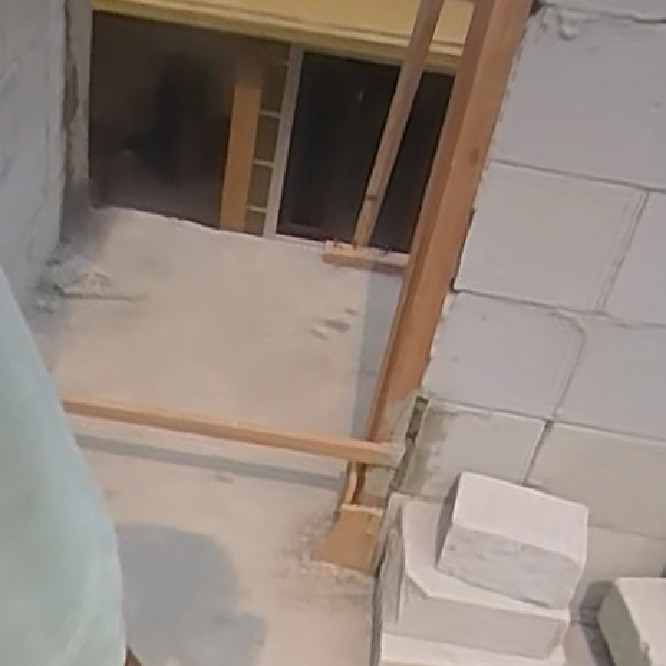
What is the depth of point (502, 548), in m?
1.43
